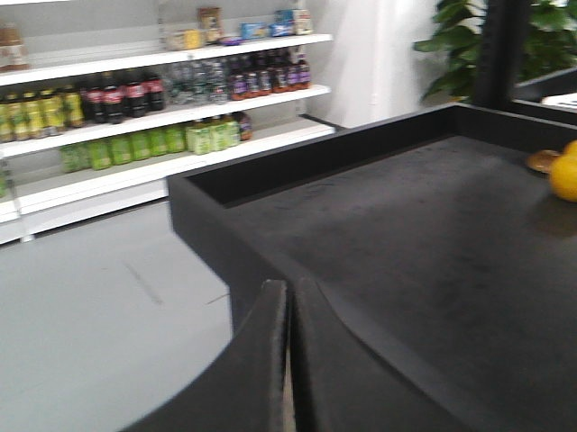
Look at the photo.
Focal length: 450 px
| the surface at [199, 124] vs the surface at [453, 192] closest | The surface at [453, 192]. |
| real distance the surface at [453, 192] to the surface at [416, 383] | 52 cm. |
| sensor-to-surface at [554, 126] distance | 89 cm. |
